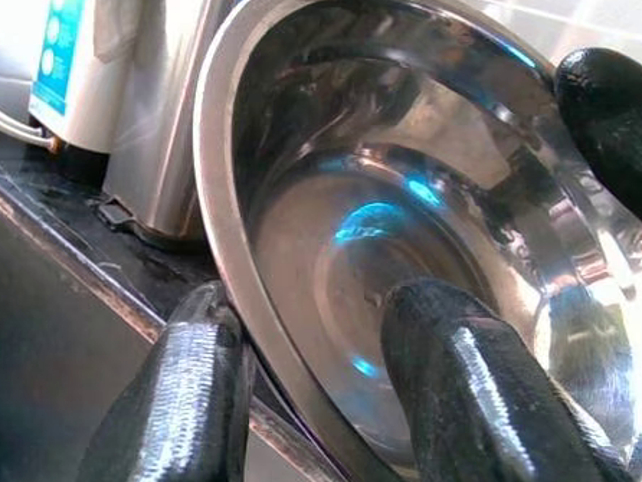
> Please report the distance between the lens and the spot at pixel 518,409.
6.3 centimetres
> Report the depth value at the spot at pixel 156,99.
38.2 centimetres
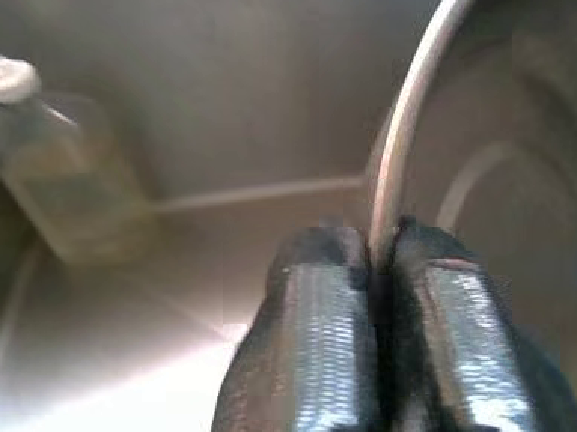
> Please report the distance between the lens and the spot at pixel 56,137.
38.0 centimetres
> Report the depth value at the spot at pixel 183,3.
37.8 centimetres
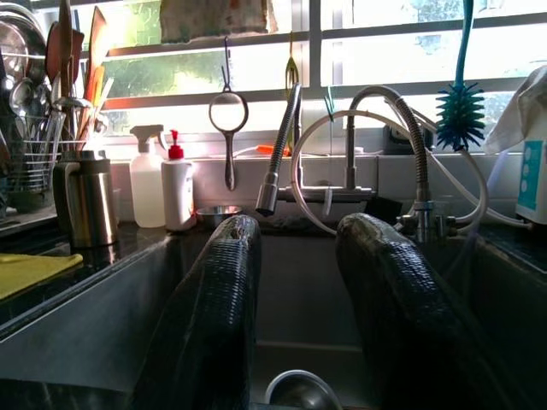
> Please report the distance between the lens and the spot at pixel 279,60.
64.7 centimetres
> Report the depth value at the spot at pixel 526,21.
56.3 centimetres
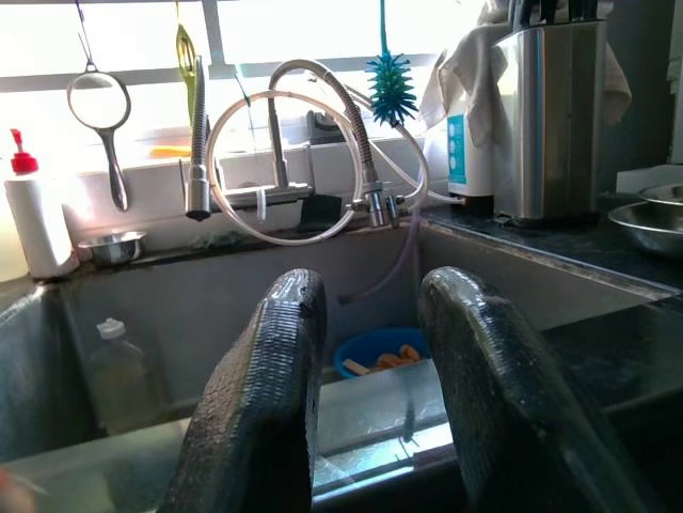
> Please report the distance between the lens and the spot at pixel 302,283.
8.6 centimetres
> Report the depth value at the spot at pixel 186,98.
63.1 centimetres
